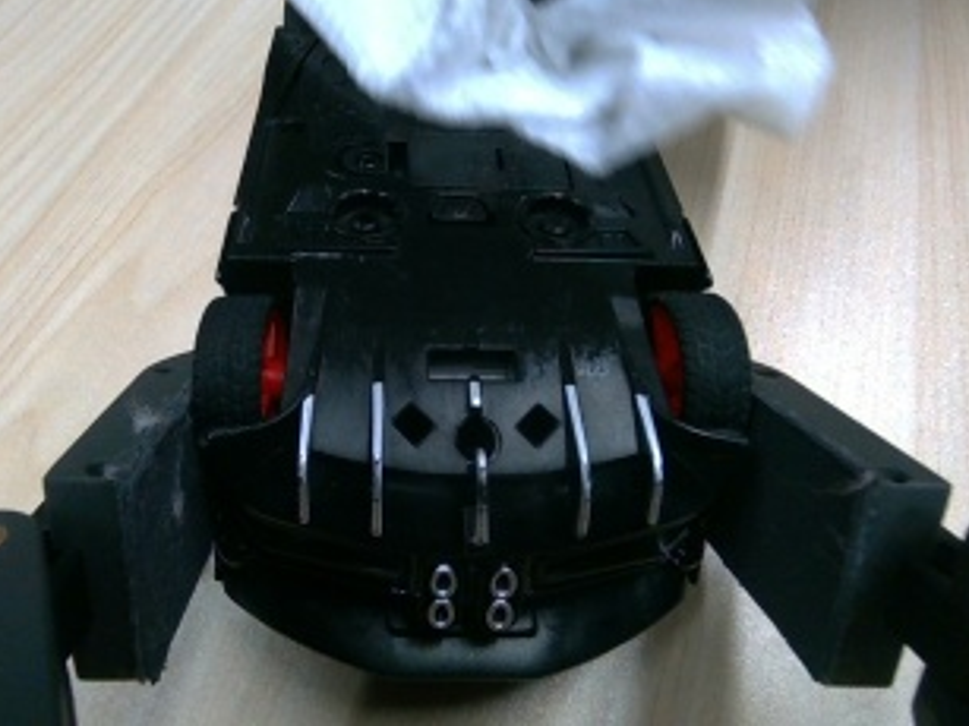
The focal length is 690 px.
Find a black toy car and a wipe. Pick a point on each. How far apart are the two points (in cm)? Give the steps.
Black toy car: pixel (471, 449), depth: about 7.0 cm
Wipe: pixel (598, 67), depth: about 10.4 cm
Gap in the image plane: about 5.8 cm
Depth gap = 10.4 - 7.0 = 3.4 cm
Total distance = sqrt(gap in the image plane^2 + depth gap^2) = sqrt(5.8^2 + 3.4^2) = 6.7 cm
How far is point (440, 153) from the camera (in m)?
0.10
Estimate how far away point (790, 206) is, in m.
0.14
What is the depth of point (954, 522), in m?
0.10
